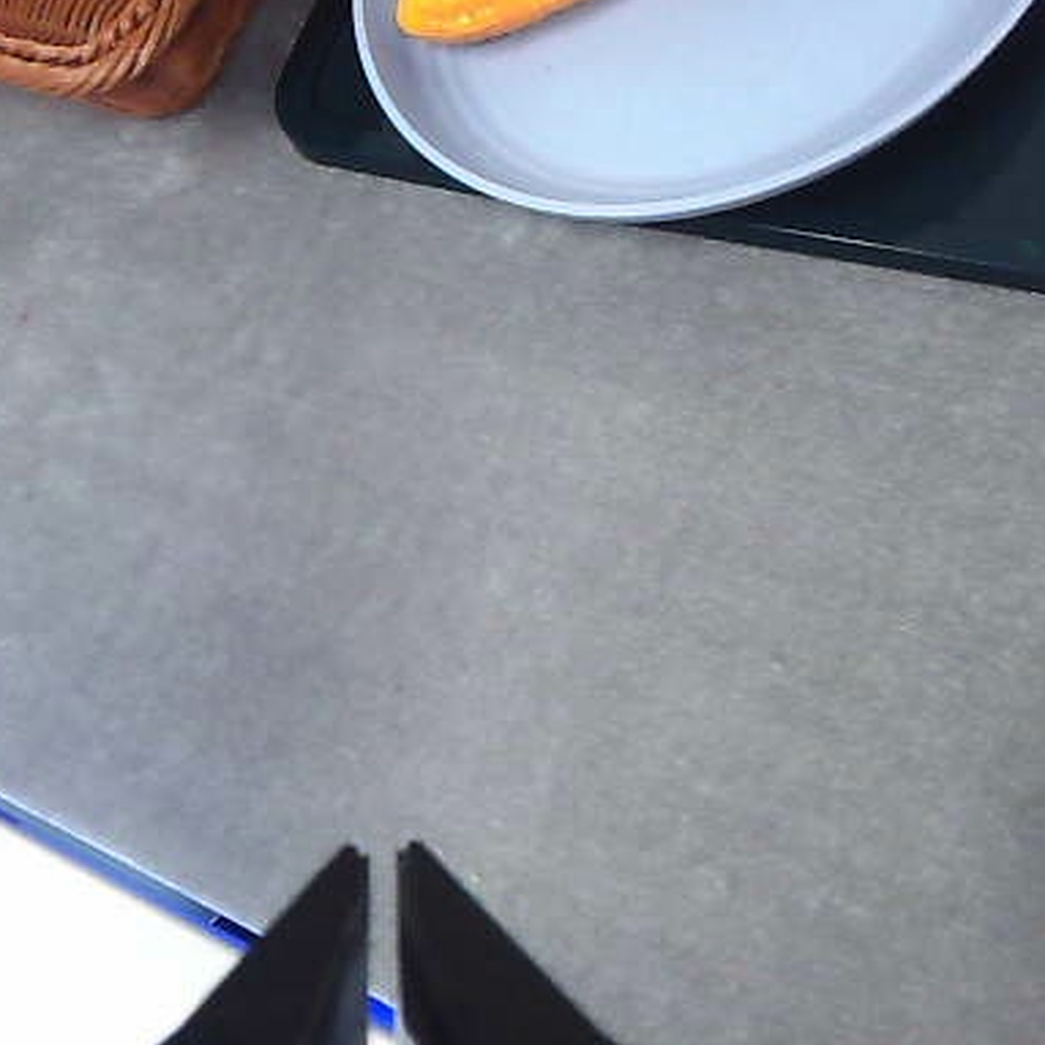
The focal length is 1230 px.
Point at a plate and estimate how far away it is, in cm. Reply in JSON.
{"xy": [751, 64], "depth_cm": 34.8}
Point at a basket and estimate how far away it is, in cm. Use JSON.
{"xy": [121, 23], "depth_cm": 36.7}
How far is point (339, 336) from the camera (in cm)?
37.6
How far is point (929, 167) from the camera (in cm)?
32.1
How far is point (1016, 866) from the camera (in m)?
0.27
